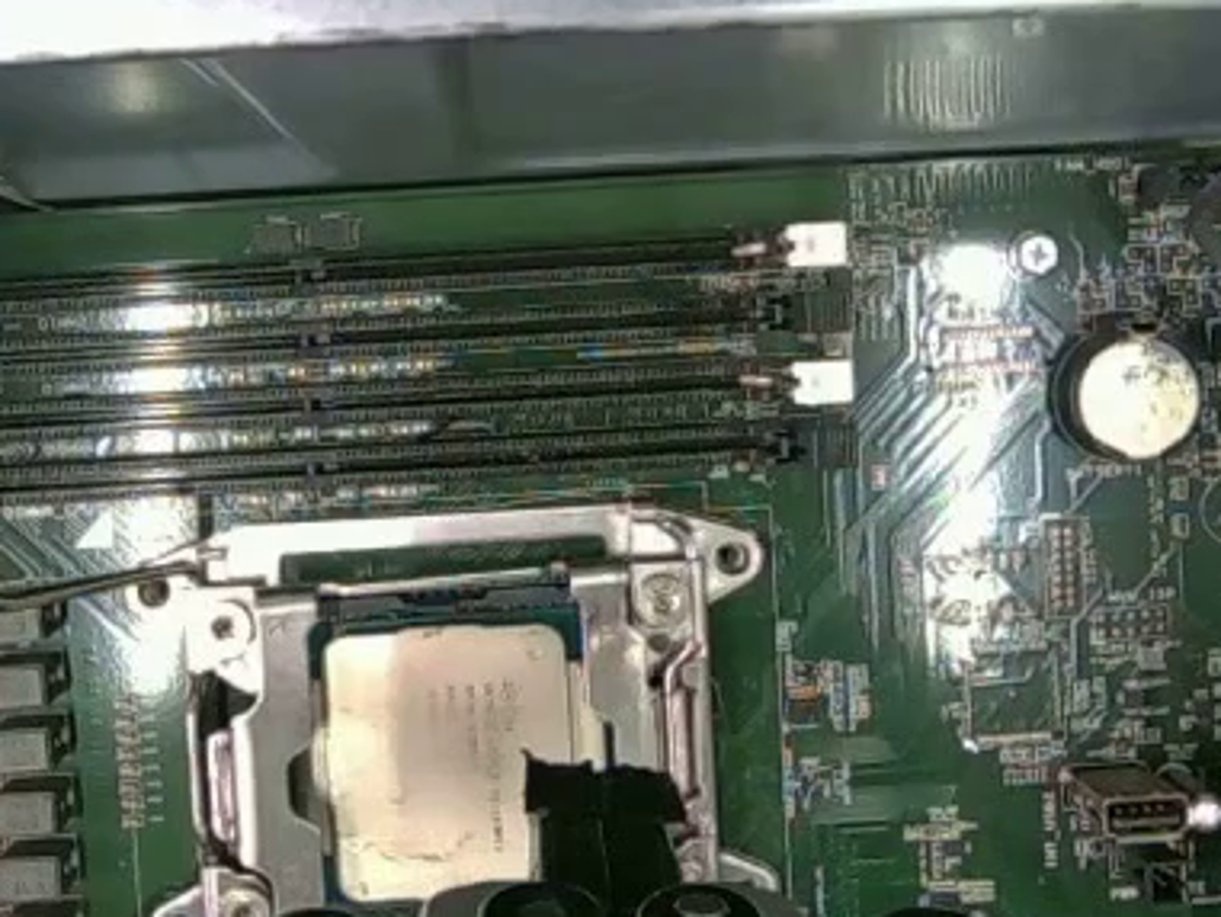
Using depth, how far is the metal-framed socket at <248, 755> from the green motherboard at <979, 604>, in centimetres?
~12.3 centimetres
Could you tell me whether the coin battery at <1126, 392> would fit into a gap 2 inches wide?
yes
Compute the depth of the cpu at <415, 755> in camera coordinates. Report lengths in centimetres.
~20.2 centimetres
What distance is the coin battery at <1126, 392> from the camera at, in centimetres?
~20.6 centimetres
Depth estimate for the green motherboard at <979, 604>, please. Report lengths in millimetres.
~212 millimetres
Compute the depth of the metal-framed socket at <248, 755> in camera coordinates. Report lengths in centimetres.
~20.3 centimetres
